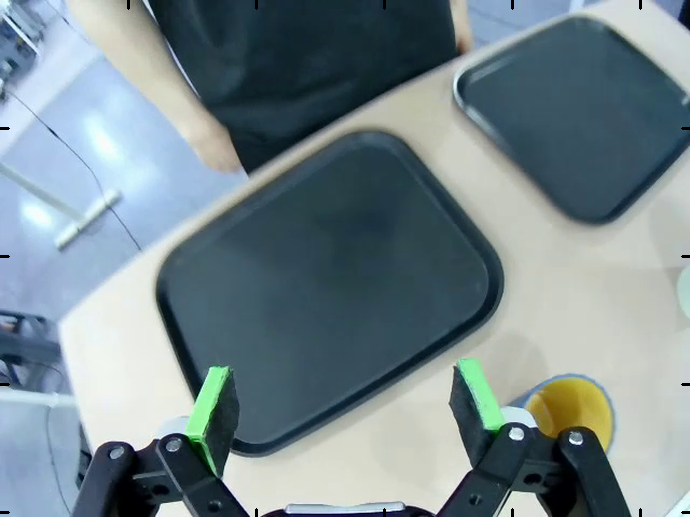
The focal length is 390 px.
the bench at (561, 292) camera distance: 0.35 m
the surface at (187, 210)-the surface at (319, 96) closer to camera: the surface at (319, 96)
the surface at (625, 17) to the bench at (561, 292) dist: 0.55 m
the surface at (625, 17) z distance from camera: 0.45 m
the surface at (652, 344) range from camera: 0.31 m
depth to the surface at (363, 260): 0.40 m
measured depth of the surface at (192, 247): 0.45 m
